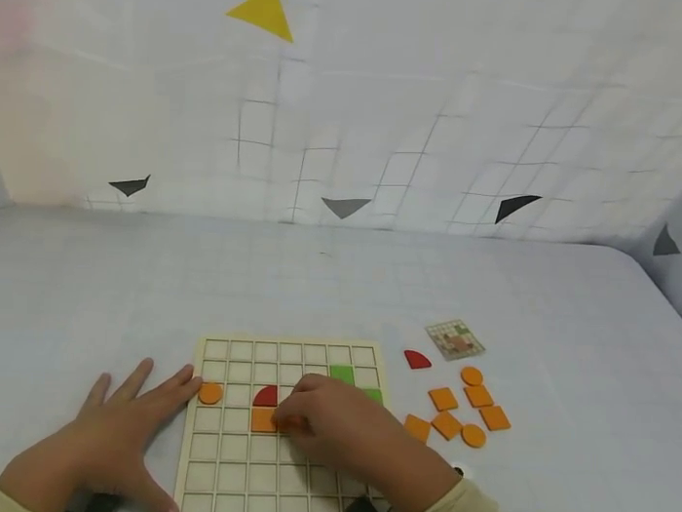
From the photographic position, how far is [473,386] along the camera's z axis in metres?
0.58

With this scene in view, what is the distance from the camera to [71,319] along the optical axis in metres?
0.52

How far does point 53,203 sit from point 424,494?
0.63 m

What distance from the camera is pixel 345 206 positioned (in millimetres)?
711

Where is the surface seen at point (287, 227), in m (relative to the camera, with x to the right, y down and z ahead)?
(-0.083, -0.049, 0.714)

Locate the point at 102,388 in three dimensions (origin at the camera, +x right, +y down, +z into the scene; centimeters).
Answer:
(-25.0, 15.4, 46.7)

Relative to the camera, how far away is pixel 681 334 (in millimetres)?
713

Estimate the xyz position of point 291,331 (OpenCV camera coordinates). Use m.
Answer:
(-0.062, 0.103, 0.576)

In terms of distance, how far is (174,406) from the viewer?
466 millimetres

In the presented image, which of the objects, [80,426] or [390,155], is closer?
[80,426]

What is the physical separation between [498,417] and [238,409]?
290 mm

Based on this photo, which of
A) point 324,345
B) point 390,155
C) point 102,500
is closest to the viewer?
point 102,500

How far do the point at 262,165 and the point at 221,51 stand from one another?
0.600ft

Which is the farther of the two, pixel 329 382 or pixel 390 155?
pixel 390 155

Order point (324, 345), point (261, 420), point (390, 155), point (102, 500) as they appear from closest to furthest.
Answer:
point (102, 500), point (261, 420), point (324, 345), point (390, 155)

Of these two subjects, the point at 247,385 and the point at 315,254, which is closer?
the point at 247,385

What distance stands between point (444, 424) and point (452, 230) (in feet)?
1.15

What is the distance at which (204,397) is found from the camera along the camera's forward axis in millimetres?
488

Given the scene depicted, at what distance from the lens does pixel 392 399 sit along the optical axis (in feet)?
1.77

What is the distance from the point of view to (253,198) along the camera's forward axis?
0.67 meters

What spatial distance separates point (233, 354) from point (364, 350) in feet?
0.52

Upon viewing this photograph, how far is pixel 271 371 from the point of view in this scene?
0.53 meters

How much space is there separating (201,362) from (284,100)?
1.162 ft
